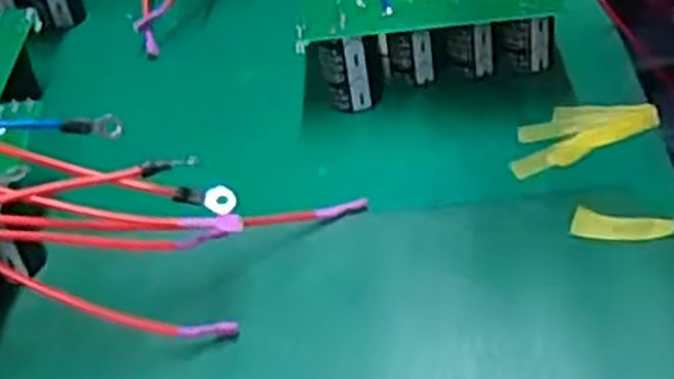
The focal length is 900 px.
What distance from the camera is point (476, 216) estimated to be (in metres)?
0.47

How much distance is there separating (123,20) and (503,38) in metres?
0.28

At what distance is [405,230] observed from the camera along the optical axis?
463 mm

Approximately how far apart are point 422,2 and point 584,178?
0.480 feet

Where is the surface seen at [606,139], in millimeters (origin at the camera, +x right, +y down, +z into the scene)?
(151, -28, 493)

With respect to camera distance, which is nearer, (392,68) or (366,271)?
(366,271)

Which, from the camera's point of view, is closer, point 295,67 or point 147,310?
point 147,310

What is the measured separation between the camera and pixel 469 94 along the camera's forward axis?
0.56m

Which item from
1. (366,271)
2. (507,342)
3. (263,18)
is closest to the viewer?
(507,342)

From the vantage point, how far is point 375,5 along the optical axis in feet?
1.76

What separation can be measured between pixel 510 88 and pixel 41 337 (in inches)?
11.88

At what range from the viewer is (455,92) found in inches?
21.98

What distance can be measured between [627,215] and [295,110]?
8.64 inches

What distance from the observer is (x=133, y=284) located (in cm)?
44.9

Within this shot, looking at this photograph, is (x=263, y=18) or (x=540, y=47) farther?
(x=263, y=18)

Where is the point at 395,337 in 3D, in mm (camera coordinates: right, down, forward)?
(27, 67, 412)

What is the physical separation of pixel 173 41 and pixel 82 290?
247 millimetres

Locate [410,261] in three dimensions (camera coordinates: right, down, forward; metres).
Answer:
(0.036, 0.036, 0.443)

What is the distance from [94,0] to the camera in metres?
0.71

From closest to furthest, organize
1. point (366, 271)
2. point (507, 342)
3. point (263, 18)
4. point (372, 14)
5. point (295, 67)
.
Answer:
1. point (507, 342)
2. point (366, 271)
3. point (372, 14)
4. point (295, 67)
5. point (263, 18)

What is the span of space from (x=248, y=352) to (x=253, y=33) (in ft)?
0.96

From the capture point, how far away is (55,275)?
451mm

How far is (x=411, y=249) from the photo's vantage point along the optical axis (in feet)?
1.48
